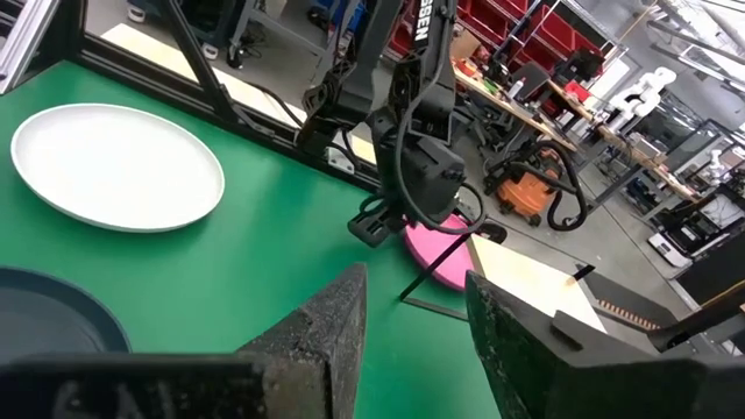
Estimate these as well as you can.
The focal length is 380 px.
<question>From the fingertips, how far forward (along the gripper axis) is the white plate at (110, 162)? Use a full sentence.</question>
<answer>Along where the gripper points, the separation between its tips and the white plate at (110, 162) is 12.1 inches.</answer>
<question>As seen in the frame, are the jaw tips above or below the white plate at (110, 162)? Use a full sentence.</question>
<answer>The jaw tips appear below the white plate at (110, 162) in the frame.</answer>
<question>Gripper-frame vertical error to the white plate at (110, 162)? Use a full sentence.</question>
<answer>In the gripper frame, the vertical correction needed to align with the white plate at (110, 162) is 1.5 inches down.</answer>
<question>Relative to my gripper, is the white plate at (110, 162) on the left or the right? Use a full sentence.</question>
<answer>To reach the white plate at (110, 162), the hand has to go left.</answer>
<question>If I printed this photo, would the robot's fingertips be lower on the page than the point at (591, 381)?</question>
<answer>No.</answer>
